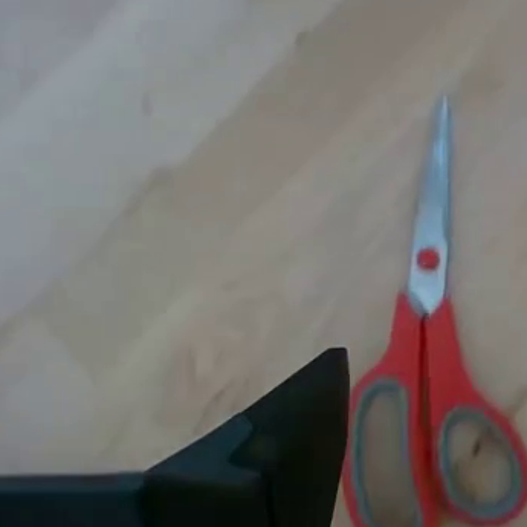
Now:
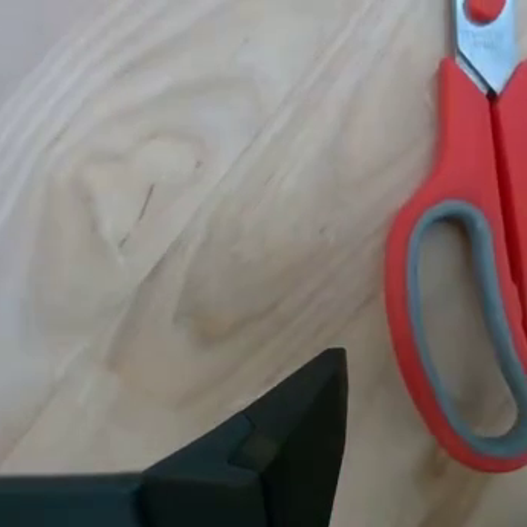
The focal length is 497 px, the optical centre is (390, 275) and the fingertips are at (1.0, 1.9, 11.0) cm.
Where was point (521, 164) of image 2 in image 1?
[434, 359]
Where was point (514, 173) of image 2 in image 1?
[428, 364]
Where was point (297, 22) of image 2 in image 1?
[316, 269]
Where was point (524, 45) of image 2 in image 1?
[453, 283]
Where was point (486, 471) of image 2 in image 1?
out of view
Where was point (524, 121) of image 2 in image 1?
[442, 334]
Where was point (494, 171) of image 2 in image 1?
[417, 362]
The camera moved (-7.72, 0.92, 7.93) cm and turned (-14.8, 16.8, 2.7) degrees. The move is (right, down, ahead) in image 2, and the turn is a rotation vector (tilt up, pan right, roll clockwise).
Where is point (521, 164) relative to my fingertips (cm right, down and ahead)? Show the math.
Same point in image 1: (434, 359)
Lens distortion: small
Without the rotation = (434, 359) rotated by (14.8, -16.8, -2.7) degrees = (287, 230)
Parallax in x = 287 - 521 = -234 px
Pixels from centre = 287 - 390 = -103 px
Depth = (focal length · move right - pixels from centre · move ahead) / parallax = (497 · (-7.72) - (-103) · 7.93) / (-234) = (-3836.84 - (-816.79)) / (-234) = -3020.05 / (-234) = 12.9 cm
Right of the camera = (x - centre x) · depth / focal length = (521 - 390) · 12.9 / 497 = 3.4 cm
Down from the camera = (y - centre y) · depth / focal length = (164 - 275) · 12.9 / 497 = -2.9 cm
From the fingertips = (right, down, depth) - fingertips = (3.4, -2.9, 12.9) - (1.0, 1.9, 11.0) = (2.4, -4.8, 1.9) cm
Would closing now pinch that exact spot? no
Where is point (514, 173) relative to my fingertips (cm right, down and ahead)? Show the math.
Same point in image 1: (428, 364)
Lens distortion: small
Without the rotation = (428, 364) rotated by (14.8, -16.8, -2.7) degrees = (281, 236)
Parallax in x = 281 - 514 = -233 px
Pixels from centre = 281 - 390 = -109 px
Depth = (focal length · move right - pixels from centre · move ahead) / parallax = (497 · (-7.72) - (-109) · 7.93) / (-233) = (-3836.84 - (-864.37)) / (-233) = -2972.47 / (-233) = 12.8 cm
Right of the camera = (x - centre x) · depth / focal length = (514 - 390) · 12.8 / 497 = 3.2 cm
Down from the camera = (y - centre y) · depth / focal length = (173 - 275) · 12.8 / 497 = -2.6 cm
From the fingertips = (right, down, depth) - fingertips = (3.2, -2.6, 12.8) - (1.0, 1.9, 11.0) = (2.2, -4.5, 1.8) cm
Would closing now pinch that exact spot? no
